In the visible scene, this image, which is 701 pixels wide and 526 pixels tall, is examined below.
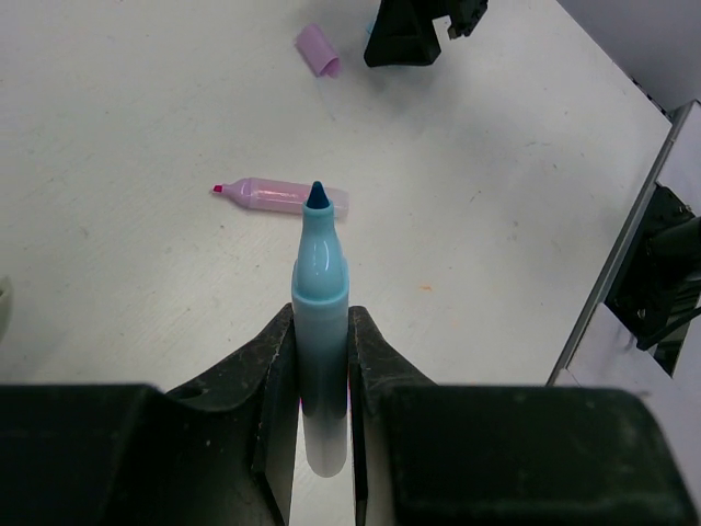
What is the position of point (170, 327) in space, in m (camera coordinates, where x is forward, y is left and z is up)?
(0.284, 0.114, -0.040)

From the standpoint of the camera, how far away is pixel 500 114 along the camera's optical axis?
0.45m

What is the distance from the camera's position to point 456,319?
365 mm

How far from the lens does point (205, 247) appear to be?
30.7 centimetres

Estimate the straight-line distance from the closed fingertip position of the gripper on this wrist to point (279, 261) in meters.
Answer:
0.18

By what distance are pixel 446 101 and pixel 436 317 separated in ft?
0.73

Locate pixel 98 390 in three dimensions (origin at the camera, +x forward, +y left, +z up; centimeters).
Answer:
(3.5, 2.0, -1.0)

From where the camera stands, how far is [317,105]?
0.37 metres

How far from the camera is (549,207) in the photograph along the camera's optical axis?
0.44 m

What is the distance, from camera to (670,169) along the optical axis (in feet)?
1.75

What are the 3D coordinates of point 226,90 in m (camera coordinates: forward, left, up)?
(0.347, 0.094, 0.143)

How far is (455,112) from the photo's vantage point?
16.98 inches

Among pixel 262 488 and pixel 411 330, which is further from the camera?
pixel 411 330

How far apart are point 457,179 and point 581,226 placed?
6.10 inches

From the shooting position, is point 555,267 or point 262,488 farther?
point 555,267

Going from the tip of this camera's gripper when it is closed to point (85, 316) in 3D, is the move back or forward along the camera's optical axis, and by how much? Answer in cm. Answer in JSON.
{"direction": "forward", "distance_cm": 11.9}

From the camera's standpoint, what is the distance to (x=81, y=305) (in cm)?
26.9

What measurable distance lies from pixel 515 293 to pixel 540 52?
0.31m

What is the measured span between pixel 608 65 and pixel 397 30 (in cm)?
37.0

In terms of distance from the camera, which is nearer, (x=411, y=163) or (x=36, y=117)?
(x=36, y=117)

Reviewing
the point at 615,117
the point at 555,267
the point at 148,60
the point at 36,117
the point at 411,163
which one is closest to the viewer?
the point at 36,117

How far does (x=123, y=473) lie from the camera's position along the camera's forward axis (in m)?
0.03

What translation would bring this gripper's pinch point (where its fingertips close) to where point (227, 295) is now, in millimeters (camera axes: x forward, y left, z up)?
(154, 76, -3)

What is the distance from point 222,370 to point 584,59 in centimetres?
62.7

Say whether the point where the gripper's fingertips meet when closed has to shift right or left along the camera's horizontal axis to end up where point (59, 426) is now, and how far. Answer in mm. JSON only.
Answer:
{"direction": "left", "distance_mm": 16}

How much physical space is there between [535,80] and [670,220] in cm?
22.9

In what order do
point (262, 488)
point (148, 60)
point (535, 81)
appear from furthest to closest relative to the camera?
1. point (535, 81)
2. point (148, 60)
3. point (262, 488)
